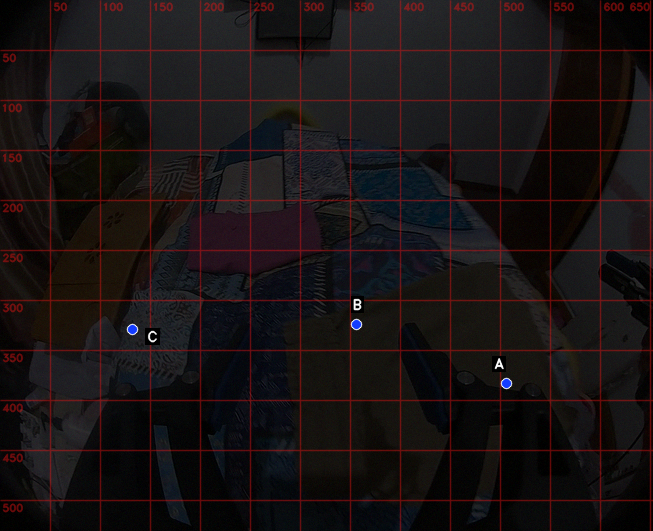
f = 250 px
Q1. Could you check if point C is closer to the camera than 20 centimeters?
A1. nope

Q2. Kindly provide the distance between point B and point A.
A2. As the crow flies, point B to point A is 19.1 centimeters.

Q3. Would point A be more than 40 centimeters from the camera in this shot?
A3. nope

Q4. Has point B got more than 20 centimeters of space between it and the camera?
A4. yep

